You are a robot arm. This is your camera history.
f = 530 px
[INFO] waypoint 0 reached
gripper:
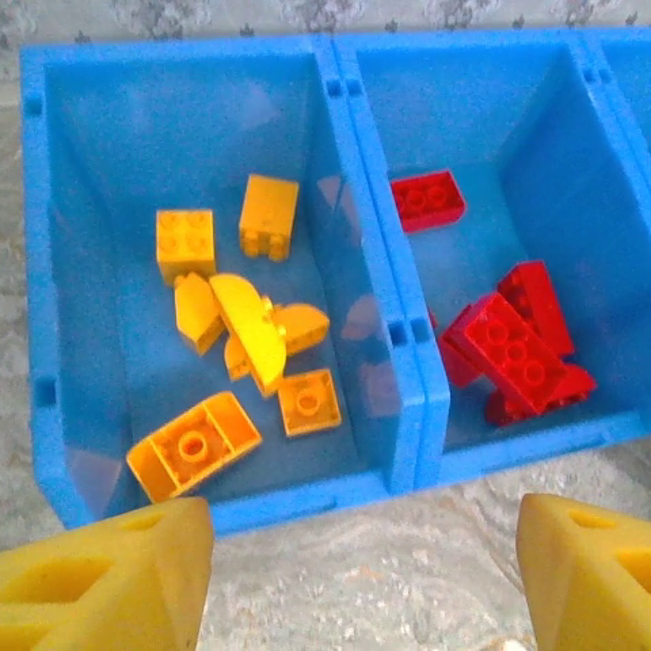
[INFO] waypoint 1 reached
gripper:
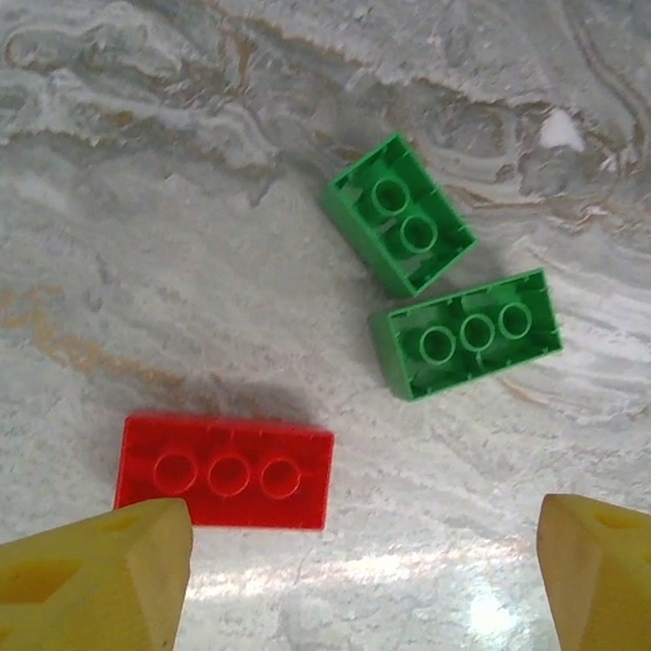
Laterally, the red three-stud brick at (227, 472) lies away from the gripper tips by 42 millimetres left.
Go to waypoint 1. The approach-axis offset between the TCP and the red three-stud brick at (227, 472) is 61 millimetres.
